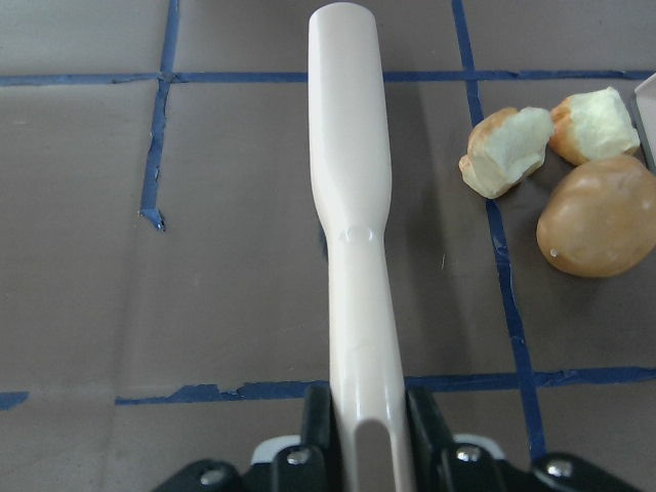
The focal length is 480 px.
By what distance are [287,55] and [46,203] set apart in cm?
21.0

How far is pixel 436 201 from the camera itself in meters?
0.339

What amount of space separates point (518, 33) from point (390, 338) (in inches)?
13.68

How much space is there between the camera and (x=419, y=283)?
1.037 feet

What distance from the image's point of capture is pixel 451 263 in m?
0.322

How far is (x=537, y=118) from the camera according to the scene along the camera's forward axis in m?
0.312

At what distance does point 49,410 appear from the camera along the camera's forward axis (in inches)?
11.02

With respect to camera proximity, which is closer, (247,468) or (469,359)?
(247,468)

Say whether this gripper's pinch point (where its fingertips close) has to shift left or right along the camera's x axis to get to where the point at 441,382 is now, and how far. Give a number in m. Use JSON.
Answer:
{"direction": "right", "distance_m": 0.056}

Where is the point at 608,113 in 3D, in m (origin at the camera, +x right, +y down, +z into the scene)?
(0.193, -0.094, 0.331)

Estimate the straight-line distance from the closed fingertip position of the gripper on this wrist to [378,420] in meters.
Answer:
0.021

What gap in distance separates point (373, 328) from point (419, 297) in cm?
16.1

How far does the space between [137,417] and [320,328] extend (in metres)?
0.120

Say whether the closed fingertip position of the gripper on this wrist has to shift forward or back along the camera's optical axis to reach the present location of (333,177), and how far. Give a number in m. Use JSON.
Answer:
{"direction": "forward", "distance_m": 0.048}

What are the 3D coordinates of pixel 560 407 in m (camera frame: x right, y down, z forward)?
(0.140, 0.098, 0.291)

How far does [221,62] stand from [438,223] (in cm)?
21.2

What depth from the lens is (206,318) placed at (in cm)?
30.3

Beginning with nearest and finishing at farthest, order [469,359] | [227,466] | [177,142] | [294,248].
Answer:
[227,466]
[469,359]
[294,248]
[177,142]

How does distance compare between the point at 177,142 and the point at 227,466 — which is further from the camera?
the point at 177,142

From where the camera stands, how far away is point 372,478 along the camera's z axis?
132 mm

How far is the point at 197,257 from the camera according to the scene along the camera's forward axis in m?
0.317

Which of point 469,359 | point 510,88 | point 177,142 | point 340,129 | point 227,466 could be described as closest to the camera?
point 227,466

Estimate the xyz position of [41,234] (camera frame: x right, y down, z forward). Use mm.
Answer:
(-195, -9, 319)

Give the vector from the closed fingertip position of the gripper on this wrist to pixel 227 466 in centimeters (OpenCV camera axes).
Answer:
(-3.6, -0.7, -5.0)

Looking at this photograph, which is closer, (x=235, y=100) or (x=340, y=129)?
(x=340, y=129)

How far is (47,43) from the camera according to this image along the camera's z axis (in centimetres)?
37.7

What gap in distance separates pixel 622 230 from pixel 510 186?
0.070m
